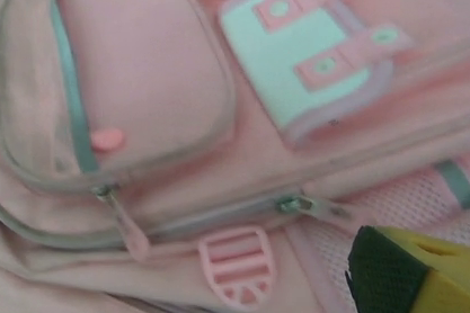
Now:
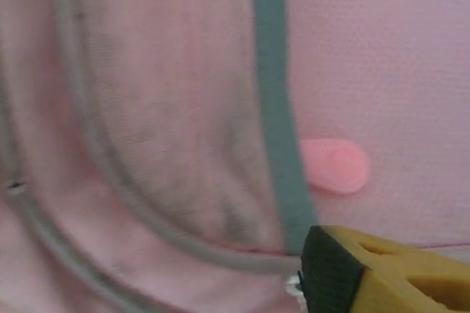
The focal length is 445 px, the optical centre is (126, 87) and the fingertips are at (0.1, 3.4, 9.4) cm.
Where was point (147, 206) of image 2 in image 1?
[24, 172]
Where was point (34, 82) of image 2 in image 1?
out of view
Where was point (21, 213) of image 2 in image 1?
out of view
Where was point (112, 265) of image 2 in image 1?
[26, 219]
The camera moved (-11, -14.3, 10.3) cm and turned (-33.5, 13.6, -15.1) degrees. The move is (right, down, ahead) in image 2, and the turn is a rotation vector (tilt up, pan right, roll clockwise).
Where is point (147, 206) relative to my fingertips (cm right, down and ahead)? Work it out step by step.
Match in image 1: (24, 172)
Lens distortion: small
With the camera's turn undone = (24, 172) rotated by (33.5, -13.6, 15.1) degrees = (-97, -156)
Parallax in y = -156 - 206 = -362 px
Pixels from centre = -156 - 87 = -243 px
Depth = (focal length × move down - pixels from centre × move ahead) / parallax = (445 × (-14.3) - (-243) × 10.3) / (-362) = (-6363.5 - (-2502.9)) / (-362) = -3860.6 / (-362) = 10.7 cm
Right of the camera = (x - centre x) × depth / focal length = (147 - 126) × 10.7 / 445 = 0.5 cm
Down from the camera = (y - centre y) × depth / focal length = (206 - 87) × 10.7 / 445 = 2.9 cm
From the fingertips = (right, down, depth) - fingertips = (0.5, 2.9, 10.7) - (0.1, 3.4, 9.4) = (0.4, -0.5, 1.3) cm
Would closing now pinch that exact spot? maybe
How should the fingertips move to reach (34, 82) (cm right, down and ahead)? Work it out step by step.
Match in image 1: out of view, so can't triangulate
Depth ≈ 12.3 cm
Right of the camera = (x - centre x) × depth / focal length = (34 - 126) × 12.3 / 445 = -2.5 cm
Down from the camera = (y - centre y) × depth / focal length = (82 - 87) × 12.3 / 445 = -0.1 cm
From the fingertips = (right, down, depth) - fingertips = (-2.5, -0.1, 12.3) - (0.1, 3.4, 9.4) = (-2.6, -3.5, 2.9) cm
Would closing now pinch that exact spot? no
